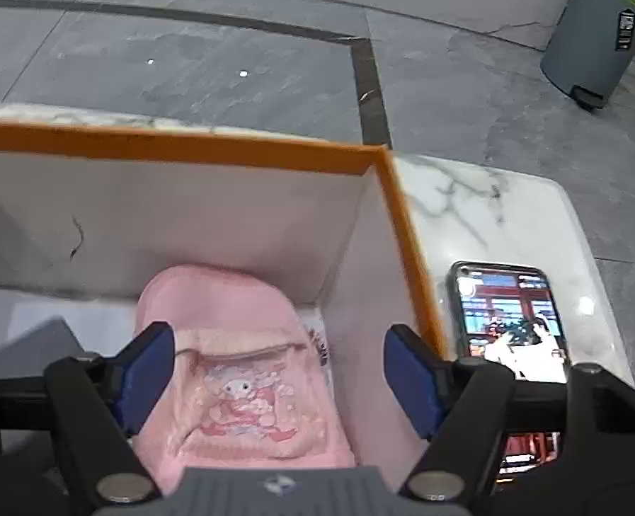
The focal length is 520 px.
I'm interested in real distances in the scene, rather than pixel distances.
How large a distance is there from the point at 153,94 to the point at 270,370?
0.895m

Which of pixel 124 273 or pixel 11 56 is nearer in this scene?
pixel 124 273

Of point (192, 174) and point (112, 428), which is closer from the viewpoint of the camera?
point (112, 428)

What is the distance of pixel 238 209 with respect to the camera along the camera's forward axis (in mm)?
213

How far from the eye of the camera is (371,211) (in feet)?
0.674

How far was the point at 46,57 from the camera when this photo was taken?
977 mm

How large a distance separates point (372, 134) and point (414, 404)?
3.153ft

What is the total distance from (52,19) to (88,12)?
92 millimetres

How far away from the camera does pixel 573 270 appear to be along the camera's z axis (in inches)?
13.70

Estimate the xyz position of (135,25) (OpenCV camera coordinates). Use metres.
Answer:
(-0.422, -0.537, 1.102)

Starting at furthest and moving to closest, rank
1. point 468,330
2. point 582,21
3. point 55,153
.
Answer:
point 582,21, point 468,330, point 55,153

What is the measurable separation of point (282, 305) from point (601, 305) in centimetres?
23.7

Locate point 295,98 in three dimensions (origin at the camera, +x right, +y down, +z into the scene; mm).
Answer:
(-43, -323, 1047)

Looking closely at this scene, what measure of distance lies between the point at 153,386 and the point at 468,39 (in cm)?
151.8

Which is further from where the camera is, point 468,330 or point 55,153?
point 468,330

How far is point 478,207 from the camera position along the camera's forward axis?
14.29 inches

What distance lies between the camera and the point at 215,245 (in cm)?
22.9

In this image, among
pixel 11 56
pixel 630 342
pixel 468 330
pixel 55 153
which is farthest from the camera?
pixel 11 56

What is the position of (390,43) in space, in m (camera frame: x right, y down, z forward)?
(0.192, -0.543, 1.273)

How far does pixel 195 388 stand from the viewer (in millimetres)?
192

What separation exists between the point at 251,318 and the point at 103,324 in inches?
3.18

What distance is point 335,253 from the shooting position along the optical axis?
0.798 feet

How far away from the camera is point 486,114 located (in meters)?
1.172
